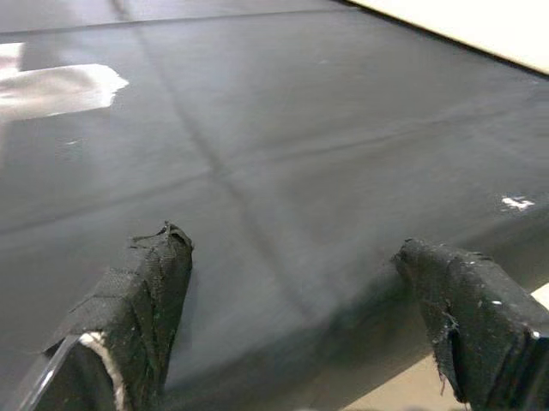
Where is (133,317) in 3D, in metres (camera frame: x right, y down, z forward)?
(-0.027, 0.021, 0.067)

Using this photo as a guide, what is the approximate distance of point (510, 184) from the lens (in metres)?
0.160

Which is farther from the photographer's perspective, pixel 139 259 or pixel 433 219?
pixel 433 219

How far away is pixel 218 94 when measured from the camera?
20.7 cm

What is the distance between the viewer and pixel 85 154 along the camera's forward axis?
16.0 centimetres

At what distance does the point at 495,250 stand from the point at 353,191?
0.060 m

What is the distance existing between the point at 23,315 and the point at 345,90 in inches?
7.80

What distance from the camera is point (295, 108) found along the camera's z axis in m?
0.201

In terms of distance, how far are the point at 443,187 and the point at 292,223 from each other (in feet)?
0.242

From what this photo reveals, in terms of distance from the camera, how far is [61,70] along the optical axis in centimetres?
21.8

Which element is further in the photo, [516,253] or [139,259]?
[516,253]

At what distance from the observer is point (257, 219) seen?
13.6 centimetres

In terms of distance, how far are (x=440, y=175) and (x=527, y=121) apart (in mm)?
90

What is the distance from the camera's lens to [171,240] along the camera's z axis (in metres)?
0.095

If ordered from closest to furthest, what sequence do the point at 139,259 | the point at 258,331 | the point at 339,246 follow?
the point at 139,259 → the point at 258,331 → the point at 339,246

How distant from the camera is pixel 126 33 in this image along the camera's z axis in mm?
270

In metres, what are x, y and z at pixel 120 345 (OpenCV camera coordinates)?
(-0.028, 0.025, 0.063)

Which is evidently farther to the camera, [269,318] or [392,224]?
[392,224]

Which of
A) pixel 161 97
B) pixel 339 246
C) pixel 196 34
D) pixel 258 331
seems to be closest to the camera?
pixel 258 331

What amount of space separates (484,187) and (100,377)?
16.3 cm

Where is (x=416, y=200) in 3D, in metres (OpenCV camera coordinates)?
(0.061, -0.002, 0.149)

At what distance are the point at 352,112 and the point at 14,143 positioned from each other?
0.173 meters

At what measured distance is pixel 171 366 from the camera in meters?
0.085
